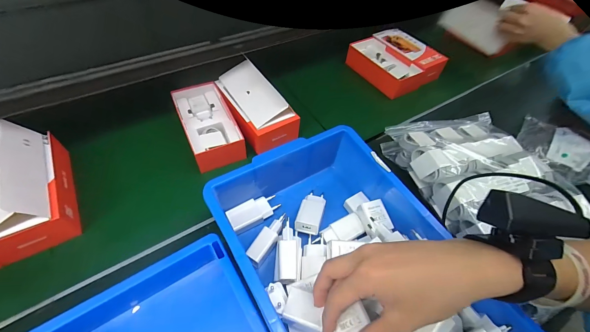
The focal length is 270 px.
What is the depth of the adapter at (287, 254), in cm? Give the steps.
Opposite edges: (288, 218), (287, 282)
True size ≈ 8.4 cm
Apparent size = √((288 − 287)² + (282 − 218)²) = 64 px
Distance from the camera = focal length × true size / apparent size = 270 × 8.4 / 64 = 35.4 cm
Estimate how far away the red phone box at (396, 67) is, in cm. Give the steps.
Opposite edges: (356, 41), (425, 84)
True size ≈ 20.9 cm
Apparent size = √((425 − 356)² + (84 − 41)²) = 81 px
Distance from the camera = focal length × true size / apparent size = 270 × 20.9 / 81 = 69.7 cm
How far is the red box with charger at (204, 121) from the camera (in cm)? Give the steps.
Opposite edges: (194, 85), (226, 165)
True size ≈ 16.6 cm
Apparent size = √((226 − 194)² + (165 − 85)²) = 86 px
Distance from the camera = focal length × true size / apparent size = 270 × 16.6 / 86 = 52.1 cm
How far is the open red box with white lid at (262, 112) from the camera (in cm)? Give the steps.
Opposite edges: (232, 67), (282, 144)
True size ≈ 17.7 cm
Apparent size = √((282 − 232)² + (144 − 67)²) = 92 px
Distance from the camera = focal length × true size / apparent size = 270 × 17.7 / 92 = 51.9 cm
